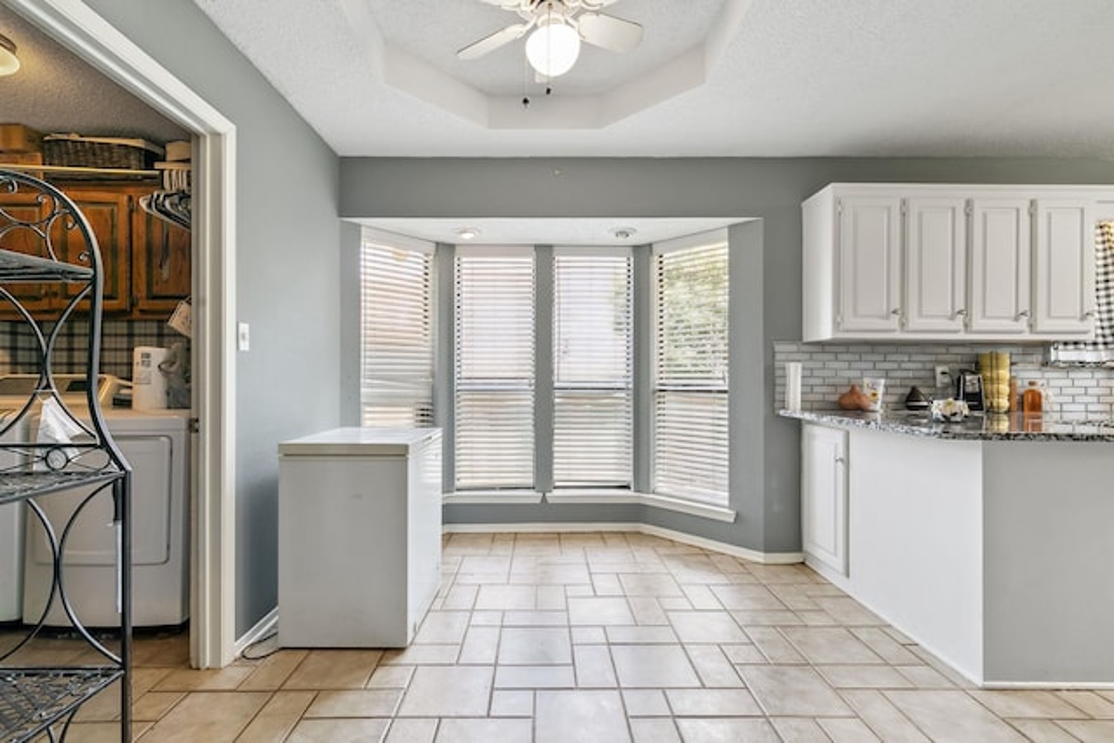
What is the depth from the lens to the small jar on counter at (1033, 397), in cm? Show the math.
Edge pixels: (1033, 380), (1033, 414)
Actual size parallel to the image plane ≈ 21.2 cm
Apparent size = 414 − 380 = 34 px
Focal length ≈ 590 px
Distance from the camera = focal length × actual size / apparent size = 590 × 21.2 / 34 = 367.9 cm
